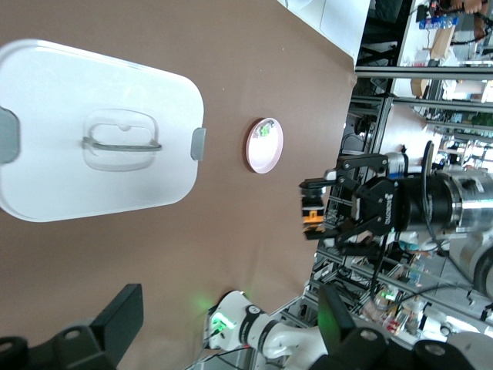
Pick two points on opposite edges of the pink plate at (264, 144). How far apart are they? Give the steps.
Real span ≈ 18.2 cm
Edge pixels: (260, 173), (268, 118)
Span in pixels = √((268 - 260)² + (173 - 118)²) = 56 px
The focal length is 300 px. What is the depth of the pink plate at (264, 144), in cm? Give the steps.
Distance = focal length × real span / span in pixels = 300 × 18.2 / 56 = 97.5 cm
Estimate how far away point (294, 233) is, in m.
1.34
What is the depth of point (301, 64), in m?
1.05
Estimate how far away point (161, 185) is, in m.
0.55
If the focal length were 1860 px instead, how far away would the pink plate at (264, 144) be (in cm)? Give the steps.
Distance = focal length × real span / span in pixels = 1860 × 18.2 / 56 = 604.5 cm
